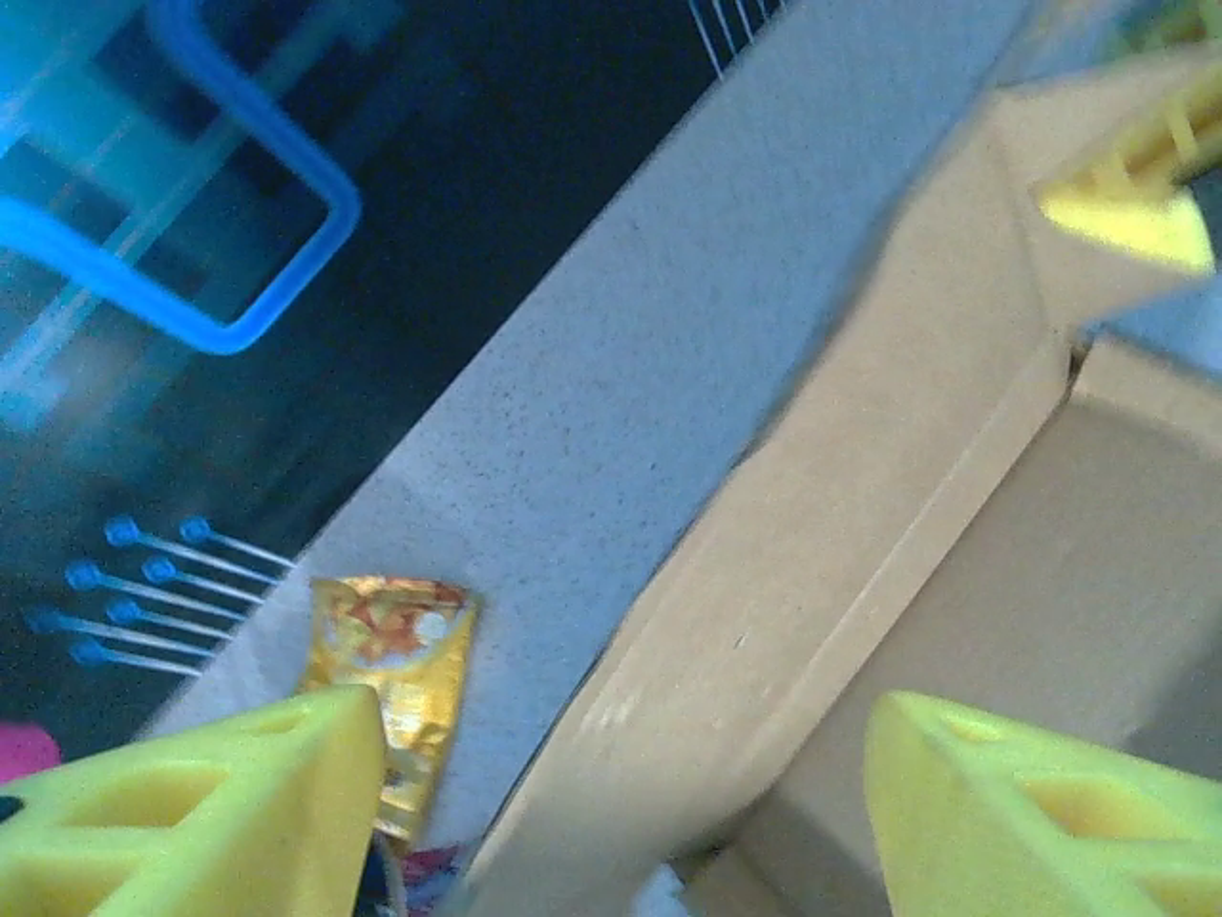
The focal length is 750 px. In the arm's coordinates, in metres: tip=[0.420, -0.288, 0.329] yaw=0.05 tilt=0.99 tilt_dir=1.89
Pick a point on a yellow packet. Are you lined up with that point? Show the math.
Yellow packet: at (392, 635)
Where the gripper would land if lowered vertically: (872, 804)
Error right in the image ≈ -0.276 m
Error up in the image ≈ 0.097 m
Image right, in the arm's axes = (cos(yaw), sin(yaw)) = (cos(0.05), sin(0.05)) = (0.999, 0.050)
Image up, in the arm's axes = (-sin(yaw), cos(yaw)) = (-0.050, 0.999)
Move = error right × image right + error up × image up = -0.276 × (0.999, 0.050) + 0.097 × (-0.050, 0.999) = (-0.281, 0.083) m
New position = tip + move = (0.420, -0.288) + (-0.281, 0.083) = (0.139, -0.205) m
Length of the move = √((-0.281)² + 0.083²) = 0.293 m
Lined up (within 0.02 m)? 0.293 ≥ 0.02, so no
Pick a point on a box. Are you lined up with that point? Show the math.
Box: at (948, 392)
Where the gripper would land if lowered vertically: (872, 804)
Error right in the image ≈ 0.056 m
Error up in the image ≈ 0.116 m
Image right, in the arm's axes = (cos(yaw), sin(yaw)) = (cos(0.05), sin(0.05)) = (0.999, 0.050)
Image up, in the arm's axes = (-sin(yaw), cos(yaw)) = (-0.050, 0.999)
Move = error right × image right + error up × image up = 0.056 × (0.999, 0.050) + 0.116 × (-0.050, 0.999) = (0.050, 0.119) m
New position = tip + move = (0.420, -0.288) + (0.050, 0.119) = (0.470, -0.169) m
Length of the move = √(0.050² + 0.119²) = 0.129 m
Lined up (within 0.02 m)? 0.129 ≥ 0.02, so no
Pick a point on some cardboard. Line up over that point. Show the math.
Cardboard: at (825, 533)
Where the gripper would land if lowered vertically: (872, 804)
Error right in the image ≈ 0.012 m, after correcting for the viewing angle (in raw pixels, the point is left of the landing spot)
Error up in the image ≈ 0.075 m
Image right, in the arm's axes = (cos(yaw), sin(yaw)) = (cos(0.05), sin(0.05)) = (0.999, 0.050)
Image up, in the arm's axes = (-sin(yaw), cos(yaw)) = (-0.050, 0.999)
Move = error right × image right + error up × image up = 0.012 × (0.999, 0.050) + 0.075 × (-0.050, 0.999) = (0.008, 0.076) m
New position = tip + move = (0.420, -0.288) + (0.008, 0.076) = (0.428, -0.212) m
Length of the move = √(0.008² + 0.076²) = 0.076 m
Already lined up (within 0.02 m)? 0.076 ≥ 0.02, so no
